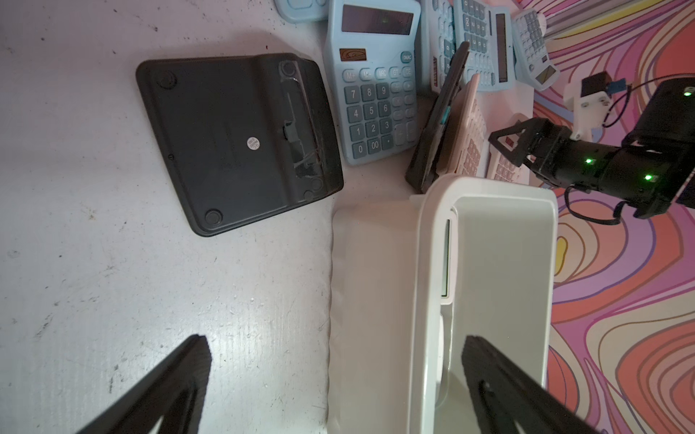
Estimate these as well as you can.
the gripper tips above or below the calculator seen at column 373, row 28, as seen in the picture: below
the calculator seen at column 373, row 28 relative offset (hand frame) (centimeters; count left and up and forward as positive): -2, +13, +23
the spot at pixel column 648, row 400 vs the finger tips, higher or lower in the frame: lower
